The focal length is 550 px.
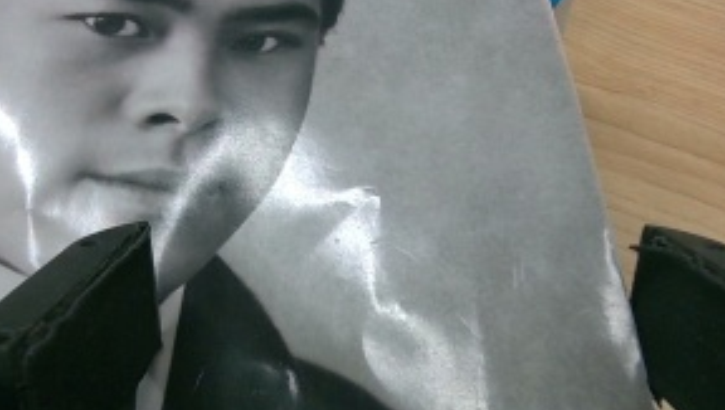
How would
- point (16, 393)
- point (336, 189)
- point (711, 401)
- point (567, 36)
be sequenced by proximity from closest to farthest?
point (16, 393) < point (711, 401) < point (336, 189) < point (567, 36)

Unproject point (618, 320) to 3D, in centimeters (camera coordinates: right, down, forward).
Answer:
(3.8, 1.7, 8.2)

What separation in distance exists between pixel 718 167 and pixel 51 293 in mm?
174

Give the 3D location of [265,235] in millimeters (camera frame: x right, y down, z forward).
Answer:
(-16, 5, 91)

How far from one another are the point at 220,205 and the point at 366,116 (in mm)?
30

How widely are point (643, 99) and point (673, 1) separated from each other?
0.048 m

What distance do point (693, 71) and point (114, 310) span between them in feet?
0.614

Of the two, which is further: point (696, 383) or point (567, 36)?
point (567, 36)

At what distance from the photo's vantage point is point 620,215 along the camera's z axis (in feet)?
0.522

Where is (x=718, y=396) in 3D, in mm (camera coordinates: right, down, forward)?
(47, 25, 72)

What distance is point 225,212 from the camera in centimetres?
9.3

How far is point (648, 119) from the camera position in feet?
0.572

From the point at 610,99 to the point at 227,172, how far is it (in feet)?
0.448

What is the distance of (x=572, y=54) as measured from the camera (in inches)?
7.57

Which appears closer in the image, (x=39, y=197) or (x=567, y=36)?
(x=39, y=197)

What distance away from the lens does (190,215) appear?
93 millimetres

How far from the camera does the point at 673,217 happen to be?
15.6 centimetres

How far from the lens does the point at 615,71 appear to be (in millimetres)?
186

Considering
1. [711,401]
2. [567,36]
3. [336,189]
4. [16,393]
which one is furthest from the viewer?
[567,36]

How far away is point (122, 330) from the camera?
73mm

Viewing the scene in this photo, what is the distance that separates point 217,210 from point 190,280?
0.042ft

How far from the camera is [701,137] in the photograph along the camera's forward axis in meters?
0.169
